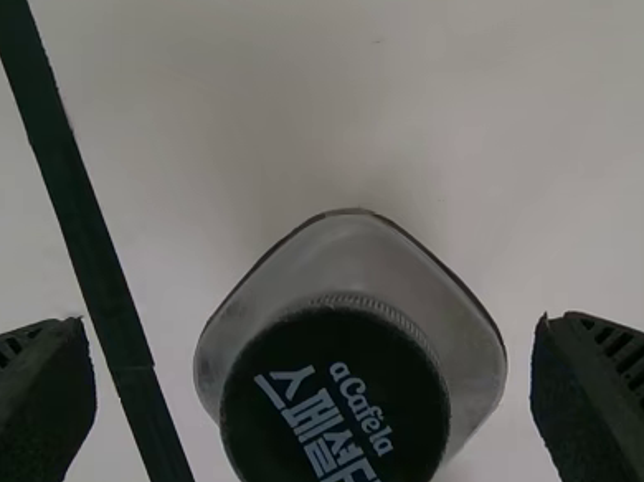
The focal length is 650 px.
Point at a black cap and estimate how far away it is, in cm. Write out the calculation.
Location: (334, 416)
Edge pixels: (234, 468), (435, 367)
Span in the image = √((435 - 234)² + (468 - 367)²) = 225 px
Actual span ≈ 3.8 cm
Distance from the camera = focal length · actual span / span in the image = 650 · 3.8 / 225 = 11.0 cm
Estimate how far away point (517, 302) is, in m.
0.270
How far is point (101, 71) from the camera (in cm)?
27.0
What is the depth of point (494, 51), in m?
0.264
